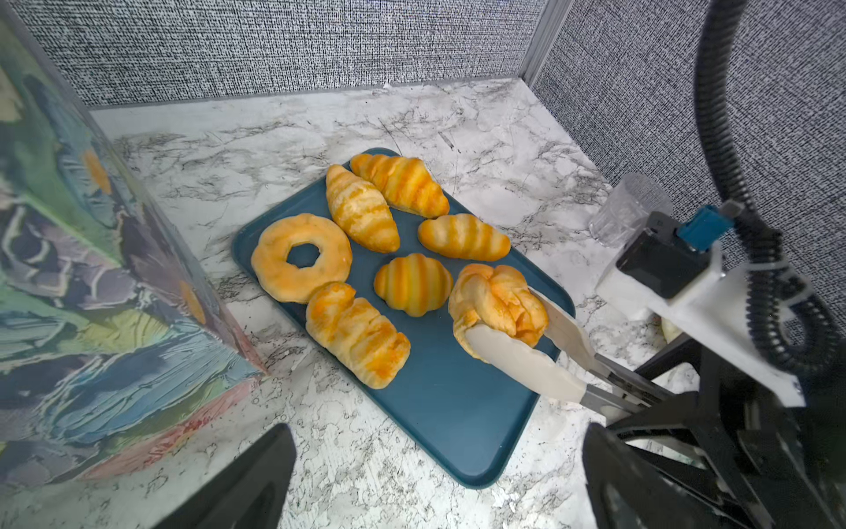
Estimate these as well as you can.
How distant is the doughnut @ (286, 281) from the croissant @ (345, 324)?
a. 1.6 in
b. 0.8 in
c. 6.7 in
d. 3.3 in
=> d. 3.3 in
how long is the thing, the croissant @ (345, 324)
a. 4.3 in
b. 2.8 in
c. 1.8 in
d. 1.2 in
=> a. 4.3 in
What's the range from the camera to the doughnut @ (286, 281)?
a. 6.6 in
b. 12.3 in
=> b. 12.3 in
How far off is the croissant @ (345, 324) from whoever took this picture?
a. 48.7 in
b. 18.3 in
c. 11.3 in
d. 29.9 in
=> c. 11.3 in
